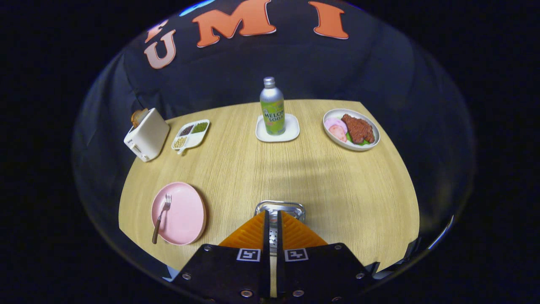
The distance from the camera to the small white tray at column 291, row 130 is 43 centimetres.
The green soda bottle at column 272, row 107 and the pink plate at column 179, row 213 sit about 41 centimetres from each other.
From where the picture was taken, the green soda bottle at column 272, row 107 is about 33 centimetres away.
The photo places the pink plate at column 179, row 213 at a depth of 29 centimetres.
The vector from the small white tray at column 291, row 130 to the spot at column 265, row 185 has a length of 22 centimetres.
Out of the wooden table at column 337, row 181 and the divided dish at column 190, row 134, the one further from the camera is the divided dish.
